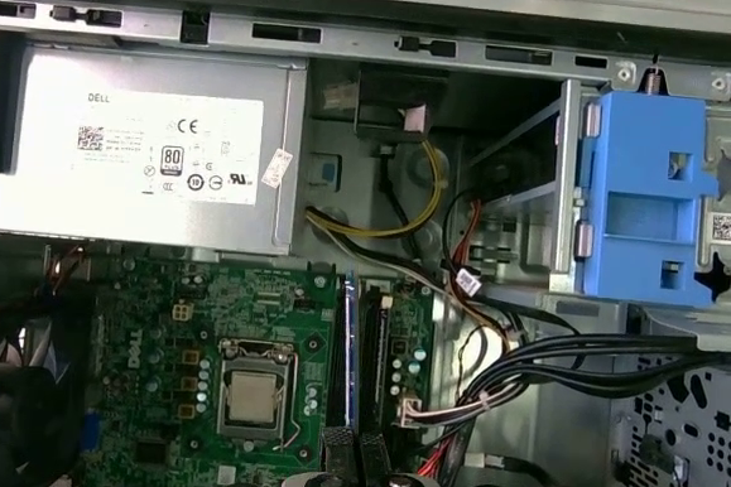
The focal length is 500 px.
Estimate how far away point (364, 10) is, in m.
0.189
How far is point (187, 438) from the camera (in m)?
0.339
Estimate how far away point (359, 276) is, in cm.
34.8
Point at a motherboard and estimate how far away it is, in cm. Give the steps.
Location: (207, 393)
Edge pixels: (94, 377), (326, 397)
Size in pixels = sqrt((326 - 94)^2 + (397 - 377)^2) = 233 px
Actual size ≈ 15.9 cm
Distance from the camera = focal length * actual size / size in pixels = 500 * 15.9 / 233 = 34.1 cm
